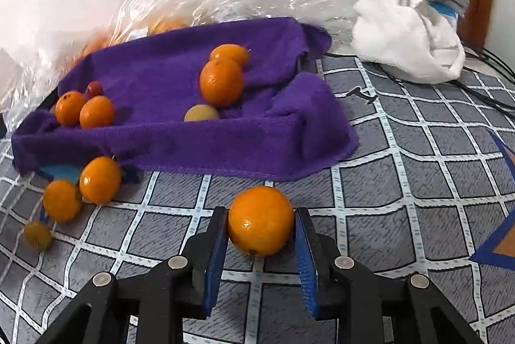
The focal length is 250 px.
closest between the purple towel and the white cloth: purple towel
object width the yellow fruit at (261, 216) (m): 0.029
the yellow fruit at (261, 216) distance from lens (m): 0.106
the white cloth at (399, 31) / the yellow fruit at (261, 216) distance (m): 0.206
